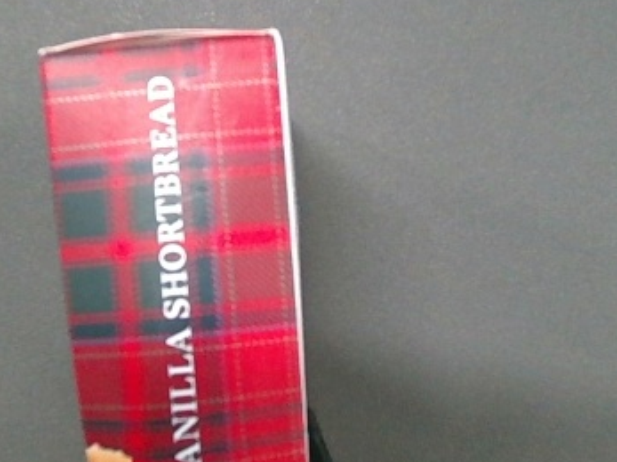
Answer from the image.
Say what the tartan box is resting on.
A plain grey surface
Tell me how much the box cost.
Can't tell from the photo
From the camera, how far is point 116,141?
Approximately 10.5 cm.
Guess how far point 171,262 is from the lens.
Approximately 10.7 cm.
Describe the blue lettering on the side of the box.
The lettering is white, not blue
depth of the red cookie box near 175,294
Approximately 10.8 cm.
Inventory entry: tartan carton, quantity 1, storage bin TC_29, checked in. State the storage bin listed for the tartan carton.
TC_29
